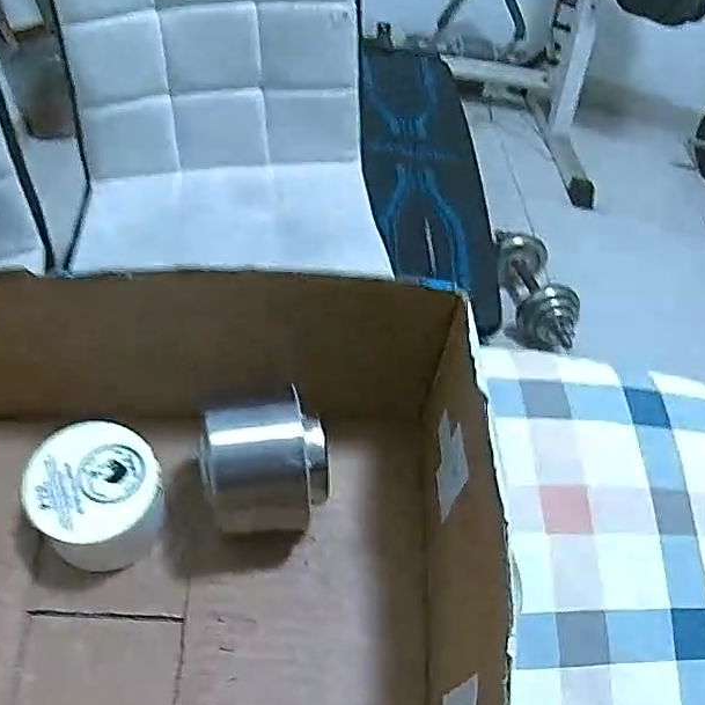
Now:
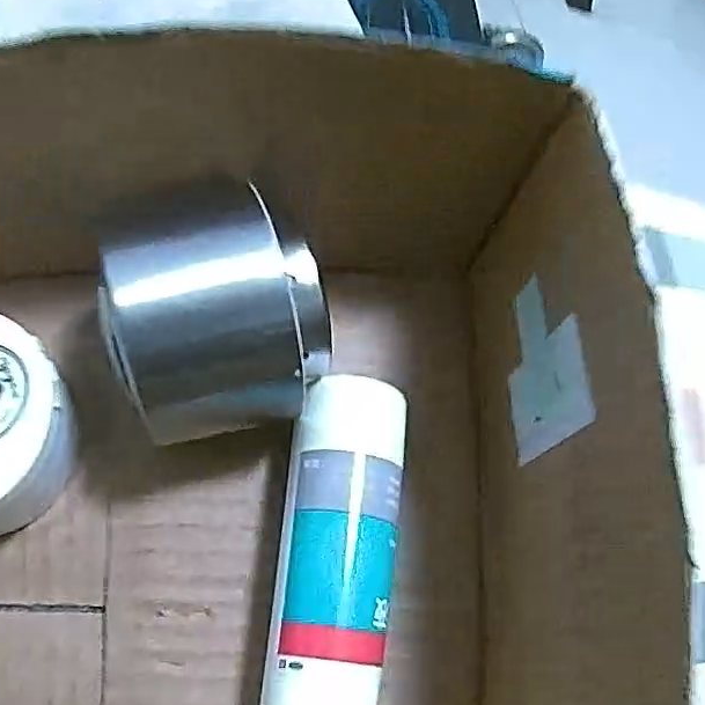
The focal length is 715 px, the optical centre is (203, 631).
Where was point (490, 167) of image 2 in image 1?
[426, 345]
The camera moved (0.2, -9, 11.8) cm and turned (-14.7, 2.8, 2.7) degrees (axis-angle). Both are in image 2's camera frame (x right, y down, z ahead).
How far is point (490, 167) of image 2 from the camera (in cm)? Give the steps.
Match in image 1: (426, 345)
Lens distortion: too large to triangulate
Depth ≈ 17.5 cm
